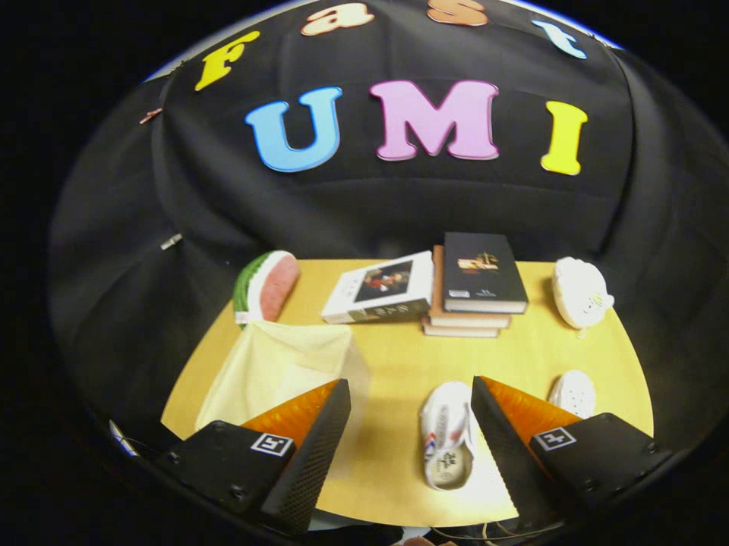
**Report the depth value at the point at (553, 128). No need to be exact.**
0.48 meters

**Point to a watermelon-slice toy, then give the depth in m.**
(266, 287), 0.61 meters

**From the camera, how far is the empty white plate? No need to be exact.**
Empty white plate not found

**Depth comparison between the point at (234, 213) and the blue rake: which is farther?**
Not in the image

**What's the z-distance of the pale translucent box from the camera? No need to be exact.**
0.43 meters

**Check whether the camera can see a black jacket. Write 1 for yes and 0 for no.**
0

